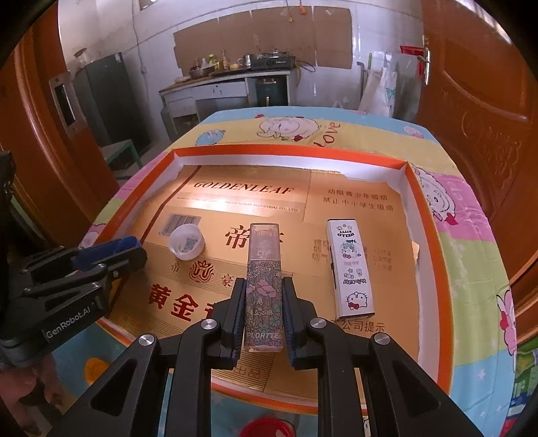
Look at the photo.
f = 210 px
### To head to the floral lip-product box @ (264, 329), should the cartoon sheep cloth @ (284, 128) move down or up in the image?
Down

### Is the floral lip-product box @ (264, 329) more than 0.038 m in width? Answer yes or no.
No

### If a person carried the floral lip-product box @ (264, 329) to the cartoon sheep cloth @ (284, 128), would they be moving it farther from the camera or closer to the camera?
Farther

